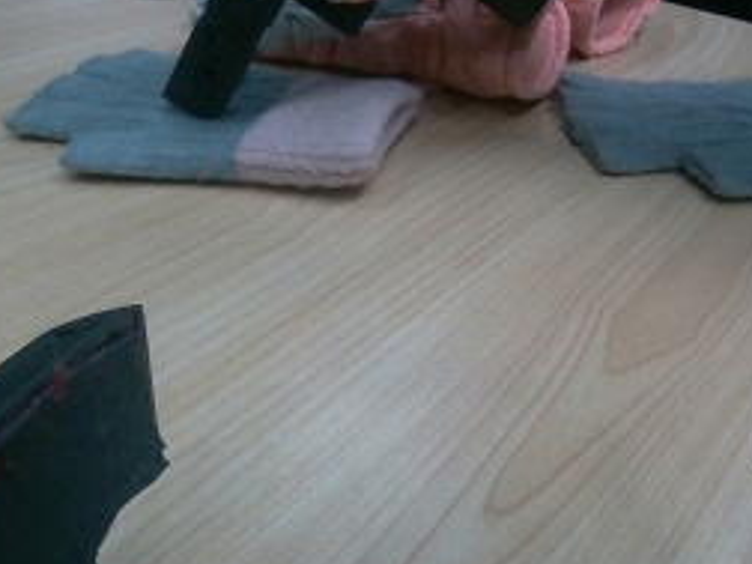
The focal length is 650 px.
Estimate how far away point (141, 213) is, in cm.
22.5
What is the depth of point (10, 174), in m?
0.24
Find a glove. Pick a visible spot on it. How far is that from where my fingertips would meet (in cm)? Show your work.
Where the fingertips would meet: pixel (455, 356), depth ≈ 11.4 cm
Glove: pixel (308, 126), depth ≈ 25.0 cm
Ahead = object depth - fingertip depth = 25.0 - 11.4 = 13.6 cm
Right of the fingertips ≈ -4.5 cm
Down from the fingertips ≈ -8.0 cm
Total distance = √(ahead² + right² + down²) = √(13.6² + (-4.5)² + (-8.0)²) = 16.4 cm
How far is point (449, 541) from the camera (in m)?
0.14
